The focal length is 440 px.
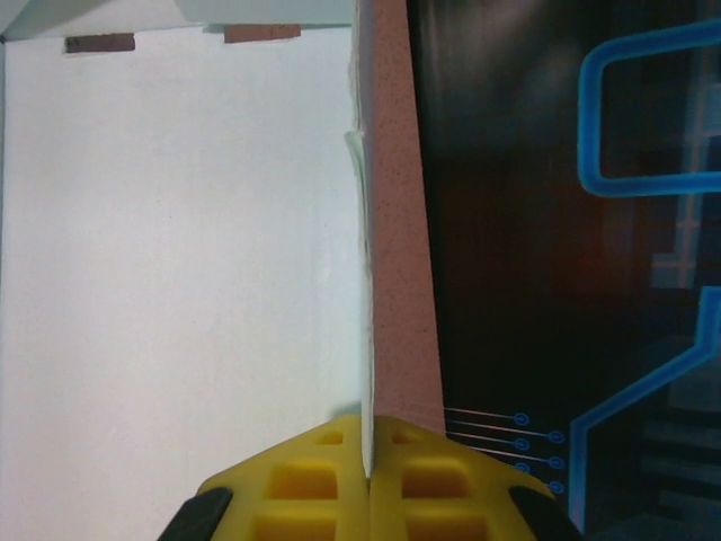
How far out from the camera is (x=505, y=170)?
43.5 centimetres

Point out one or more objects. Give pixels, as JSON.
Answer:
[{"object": "raised wall", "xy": [365, 282]}]

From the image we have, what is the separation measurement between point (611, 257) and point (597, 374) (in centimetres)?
13.0

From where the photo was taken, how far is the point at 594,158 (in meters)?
0.399

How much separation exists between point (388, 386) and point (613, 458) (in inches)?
11.92

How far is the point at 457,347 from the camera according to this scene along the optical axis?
20.62 inches

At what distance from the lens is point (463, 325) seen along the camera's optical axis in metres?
0.511

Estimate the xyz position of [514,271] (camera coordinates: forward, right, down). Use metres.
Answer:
(0.465, 0.160, -0.004)

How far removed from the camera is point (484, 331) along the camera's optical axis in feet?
1.648

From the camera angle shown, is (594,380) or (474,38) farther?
(594,380)

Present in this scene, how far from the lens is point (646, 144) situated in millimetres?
379

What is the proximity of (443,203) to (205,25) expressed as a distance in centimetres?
38.1

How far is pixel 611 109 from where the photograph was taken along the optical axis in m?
0.382

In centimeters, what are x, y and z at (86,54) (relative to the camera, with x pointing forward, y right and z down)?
(11.4, -7.2, -5.7)

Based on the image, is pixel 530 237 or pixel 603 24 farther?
pixel 530 237

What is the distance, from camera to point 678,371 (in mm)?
429

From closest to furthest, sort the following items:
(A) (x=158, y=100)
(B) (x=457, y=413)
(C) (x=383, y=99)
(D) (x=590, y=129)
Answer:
(A) (x=158, y=100), (C) (x=383, y=99), (D) (x=590, y=129), (B) (x=457, y=413)

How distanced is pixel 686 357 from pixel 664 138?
21.1 cm
